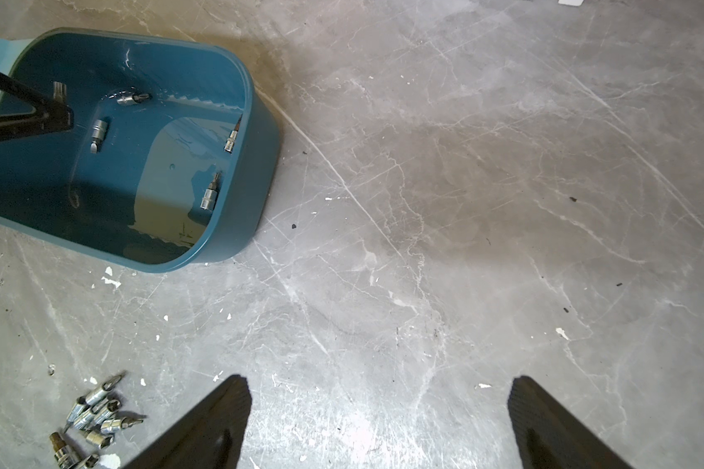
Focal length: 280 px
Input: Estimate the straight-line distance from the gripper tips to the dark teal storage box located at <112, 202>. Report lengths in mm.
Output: 340
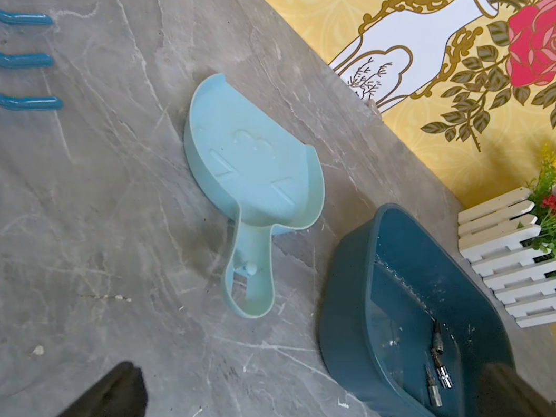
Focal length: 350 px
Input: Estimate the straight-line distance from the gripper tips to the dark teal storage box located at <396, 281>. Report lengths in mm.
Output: 333
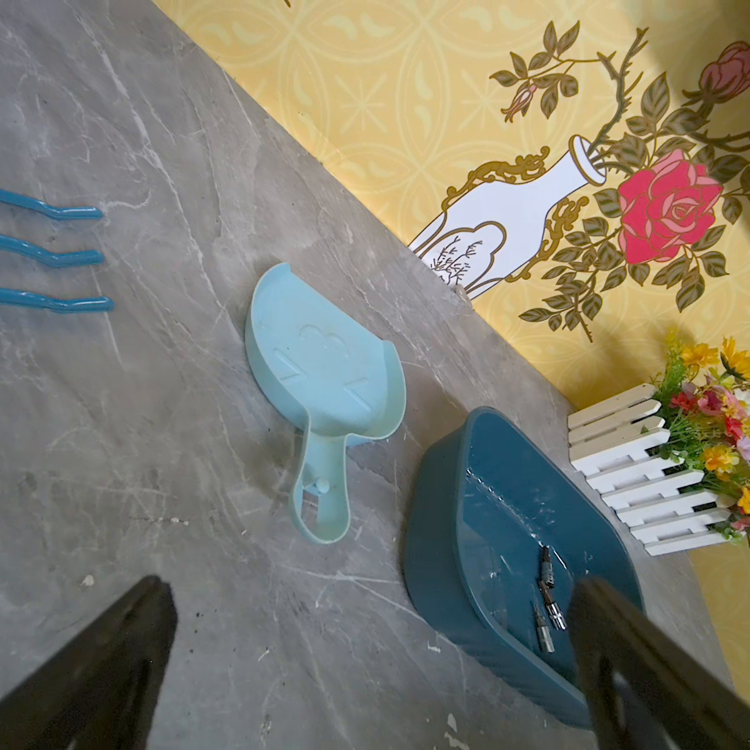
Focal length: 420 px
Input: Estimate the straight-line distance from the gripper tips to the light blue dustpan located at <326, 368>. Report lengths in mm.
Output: 248
